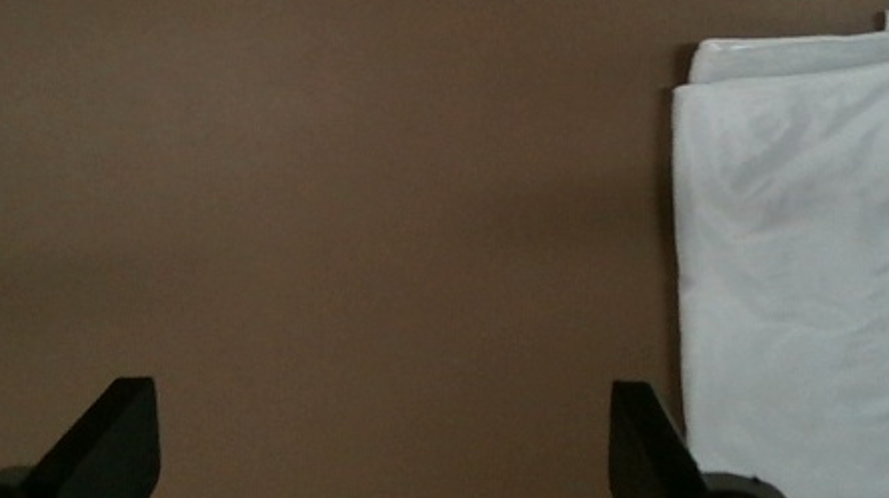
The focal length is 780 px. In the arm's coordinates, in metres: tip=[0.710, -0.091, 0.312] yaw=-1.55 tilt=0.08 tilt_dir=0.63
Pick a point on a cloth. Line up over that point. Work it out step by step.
Cloth: pixel (873, 185)
Spot straight below the gripper: (439, 225)
Error right in the image: about 0.259 m
Error up in the image: about 0.023 m
Image right, in the arm's axes = (cos(yaw), sin(yaw)) = (cos(-1.55), sin(-1.55)) = (0.021, -1.000)
Image up, in the arm's axes = (-sin(yaw), cos(yaw)) = (1.000, 0.021)
Move = error right * image right + error up * image up = 0.259 * (0.021, -1.000) + 0.023 * (1.000, 0.021) = (0.028, -0.259) m
Target = tip + move = (0.710, -0.091) + (0.028, -0.259) = (0.738, -0.350) m
Length of the move = sqrt(0.028^2 + (-0.259)^2) = 0.261 m
Lined up already (within 0.02 m)? 0.261 >= 0.02, so no
